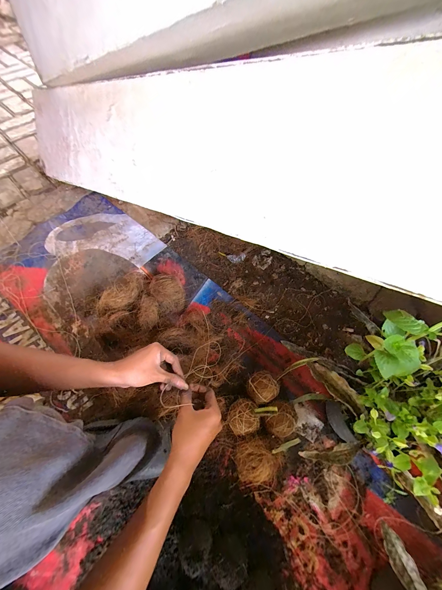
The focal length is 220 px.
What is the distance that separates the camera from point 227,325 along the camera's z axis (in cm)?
61.9

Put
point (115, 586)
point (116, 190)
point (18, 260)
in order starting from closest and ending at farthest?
point (115, 586)
point (116, 190)
point (18, 260)

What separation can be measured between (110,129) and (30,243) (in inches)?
18.75

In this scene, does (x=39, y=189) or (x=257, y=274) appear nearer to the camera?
(x=257, y=274)

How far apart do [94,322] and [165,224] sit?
0.407 m

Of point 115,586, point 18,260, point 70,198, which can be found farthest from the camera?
point 70,198

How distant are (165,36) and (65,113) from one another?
0.527 m

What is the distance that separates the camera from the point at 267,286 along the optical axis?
27.64 inches

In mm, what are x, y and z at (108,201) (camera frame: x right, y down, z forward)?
(-432, -359, 854)

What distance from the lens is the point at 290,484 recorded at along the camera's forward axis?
0.461 m

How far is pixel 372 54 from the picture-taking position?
0.255 meters

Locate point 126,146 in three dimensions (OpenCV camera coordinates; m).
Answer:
(-0.229, -0.363, 0.540)

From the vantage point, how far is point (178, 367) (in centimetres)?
40.1

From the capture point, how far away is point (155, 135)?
495mm

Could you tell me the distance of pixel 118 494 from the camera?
0.463 meters

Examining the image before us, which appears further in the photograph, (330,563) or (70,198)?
(70,198)

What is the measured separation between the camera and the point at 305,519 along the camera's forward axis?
442 millimetres

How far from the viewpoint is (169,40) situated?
35.5 centimetres

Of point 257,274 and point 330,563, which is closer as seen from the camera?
point 330,563

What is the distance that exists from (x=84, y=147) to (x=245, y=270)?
1.961 feet

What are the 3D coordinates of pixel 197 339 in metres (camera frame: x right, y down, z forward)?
(-0.059, 0.113, 0.560)

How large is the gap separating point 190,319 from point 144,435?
275 millimetres

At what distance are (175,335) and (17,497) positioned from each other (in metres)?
0.357
